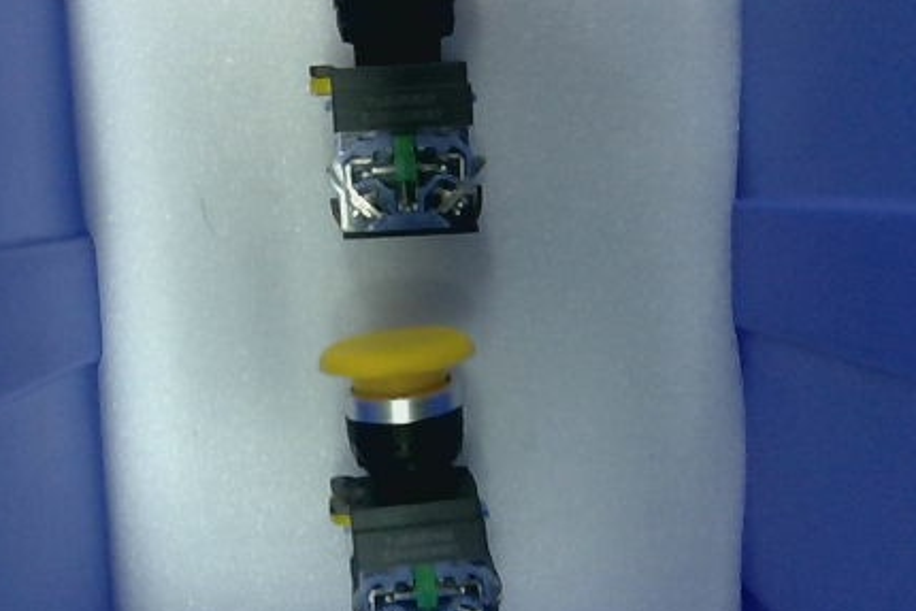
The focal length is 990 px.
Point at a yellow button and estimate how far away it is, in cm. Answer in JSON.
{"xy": [399, 360], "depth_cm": 23.2}
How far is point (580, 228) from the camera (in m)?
0.257
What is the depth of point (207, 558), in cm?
26.9
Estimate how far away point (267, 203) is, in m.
0.259
